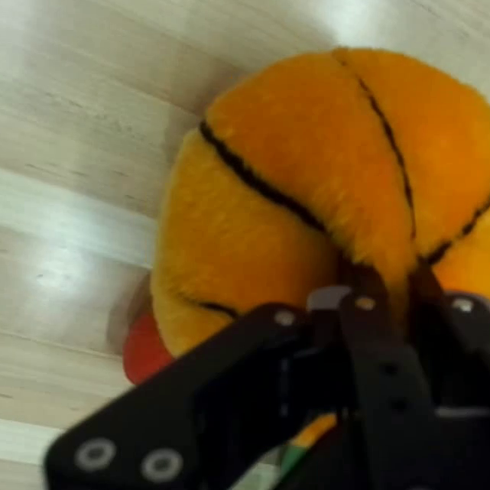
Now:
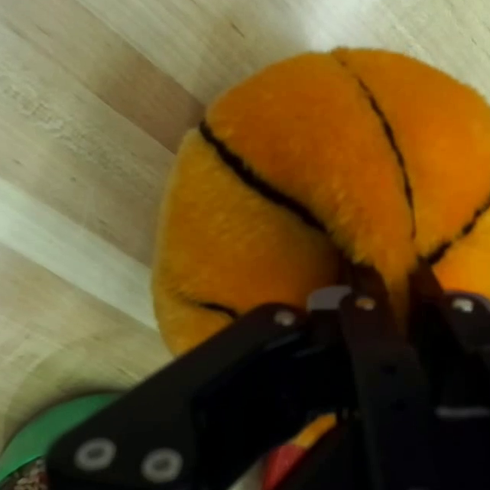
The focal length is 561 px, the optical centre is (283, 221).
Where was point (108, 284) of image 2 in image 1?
hidden
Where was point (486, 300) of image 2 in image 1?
on the gripper
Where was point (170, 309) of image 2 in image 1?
moved
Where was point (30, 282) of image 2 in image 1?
hidden
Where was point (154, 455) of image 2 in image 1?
on the gripper
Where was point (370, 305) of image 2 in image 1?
on the gripper
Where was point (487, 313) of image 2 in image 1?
on the gripper
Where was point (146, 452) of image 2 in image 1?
on the gripper
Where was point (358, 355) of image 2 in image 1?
on the gripper
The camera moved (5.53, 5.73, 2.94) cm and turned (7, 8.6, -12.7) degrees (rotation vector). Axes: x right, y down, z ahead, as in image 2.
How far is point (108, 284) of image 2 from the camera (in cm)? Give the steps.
Match in image 1: hidden, so can't triangulate
Estimated depth ~ 27.2 cm
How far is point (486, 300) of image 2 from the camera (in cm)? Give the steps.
Match in image 1: it moves with the camera, so can't triangulate
Estimated depth ~ 13.0 cm
